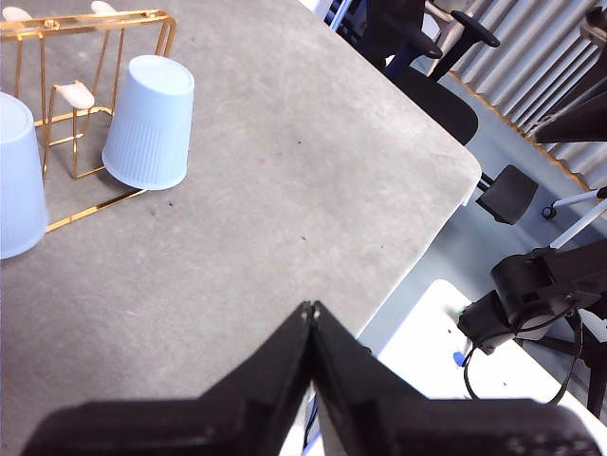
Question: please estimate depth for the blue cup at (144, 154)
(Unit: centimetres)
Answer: 42.4

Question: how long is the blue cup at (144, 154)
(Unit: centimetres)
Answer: 13.1

